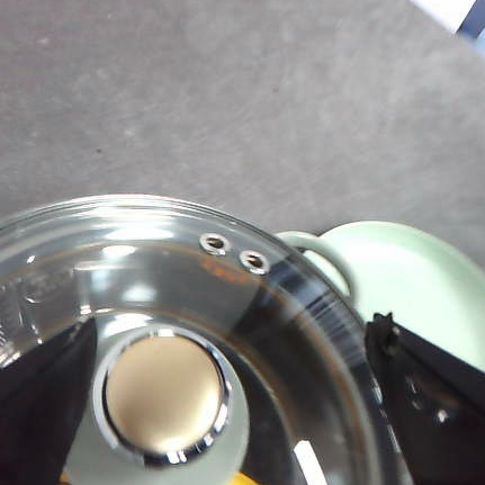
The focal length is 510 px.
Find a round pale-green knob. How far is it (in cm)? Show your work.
Pixel: (163, 395)
Edges: (120, 437), (206, 351)
Size in the image = √((206 - 120)² + (437 - 351)²) = 122 px
Physical size ≈ 4.0 cm
Distance from the camera = focal length × physical size / size in the image = 510 × 4.0 / 122 = 16.7 cm
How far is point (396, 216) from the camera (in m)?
0.522
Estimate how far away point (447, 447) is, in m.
0.095
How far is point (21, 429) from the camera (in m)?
0.093
